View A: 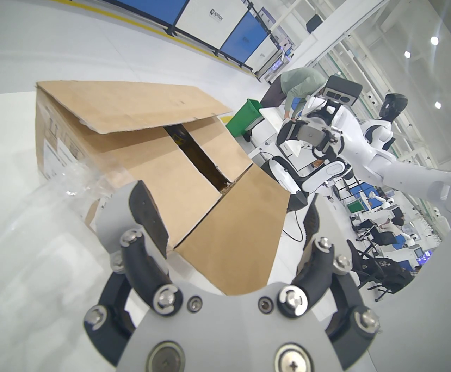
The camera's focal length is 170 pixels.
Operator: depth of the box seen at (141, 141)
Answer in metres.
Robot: The box seen at (141, 141) sits about 0.22 meters away.
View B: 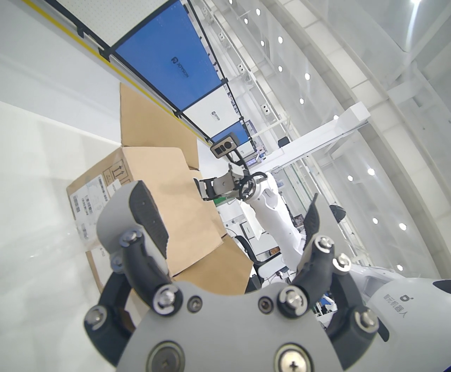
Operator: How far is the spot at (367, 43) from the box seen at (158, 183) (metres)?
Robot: 5.41 meters or so.
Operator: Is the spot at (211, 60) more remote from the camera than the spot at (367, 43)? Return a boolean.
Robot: false
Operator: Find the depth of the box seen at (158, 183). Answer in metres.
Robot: 0.33 meters from the camera.
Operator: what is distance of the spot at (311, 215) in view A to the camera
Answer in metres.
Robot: 0.11 meters.
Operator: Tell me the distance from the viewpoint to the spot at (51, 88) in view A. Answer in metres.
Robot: Its depth is about 0.16 meters.
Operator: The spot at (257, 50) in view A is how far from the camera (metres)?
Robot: 4.09 meters or so.
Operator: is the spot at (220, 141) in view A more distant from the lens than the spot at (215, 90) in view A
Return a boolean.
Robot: false
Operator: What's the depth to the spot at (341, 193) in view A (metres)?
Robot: I'd say 4.88 meters.
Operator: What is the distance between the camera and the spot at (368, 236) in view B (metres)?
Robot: That's 5.66 meters.
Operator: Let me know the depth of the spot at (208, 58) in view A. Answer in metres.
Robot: Roughly 3.08 meters from the viewpoint.
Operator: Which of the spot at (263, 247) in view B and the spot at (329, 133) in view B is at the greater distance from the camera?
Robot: The spot at (329, 133) in view B is the farther one.
